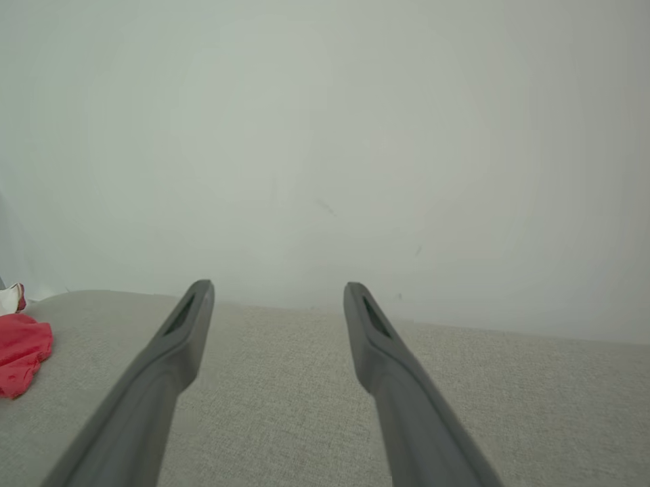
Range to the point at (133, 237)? Roughly 779 mm
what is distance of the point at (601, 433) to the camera Roughly 214 mm
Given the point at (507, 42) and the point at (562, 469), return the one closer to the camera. The point at (562, 469)
